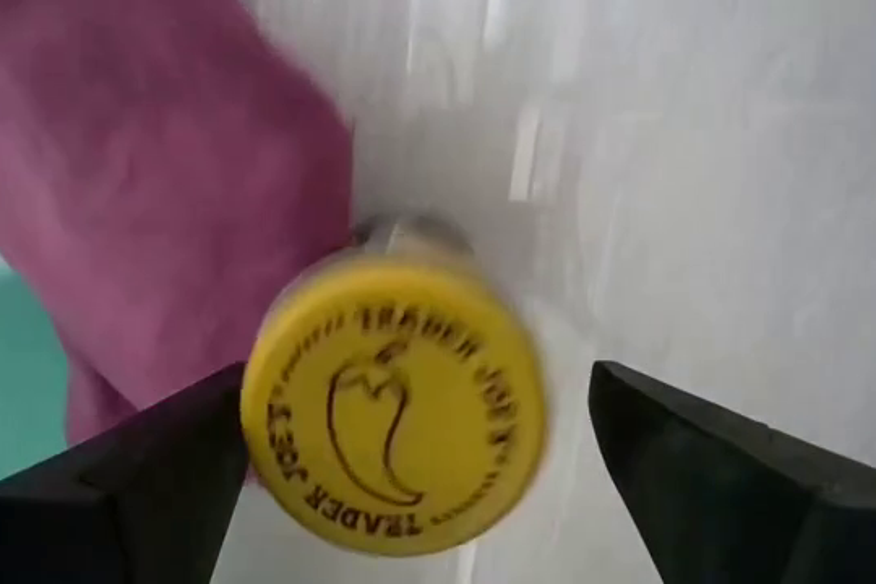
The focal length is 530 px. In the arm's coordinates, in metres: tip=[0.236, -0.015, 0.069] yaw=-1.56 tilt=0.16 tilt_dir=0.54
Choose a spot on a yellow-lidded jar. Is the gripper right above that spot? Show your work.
Yellow-lidded jar: pixel (395, 411)
Spot straight below the gripper: (430, 388)
Gap right in the picture ≈ -0.006 m
Gap up in the picture ≈ 0.009 m (measured parallel to the ground, though from here the point appears below the landing spot)
Picture right, in the arm's axes = (cos(yaw), sin(yaw)) = (cos(-1.56), sin(-1.56)) = (0.011, -1.000)
Picture up, in the arm's axes = (-sin(yaw), cos(yaw)) = (1.000, 0.011)
Move = gap right × picture right + gap up × picture up = -0.006 × (0.011, -1.000) + 0.009 × (1.000, 0.011) = (0.009, 0.006) m
New position = tip + move = (0.236, -0.015) + (0.009, 0.006) = (0.245, -0.009) m
Distance to move = √(0.009² + 0.006²) = 0.011 m
Lined up (within 0.02 m)? 0.011 < 0.02, so yes
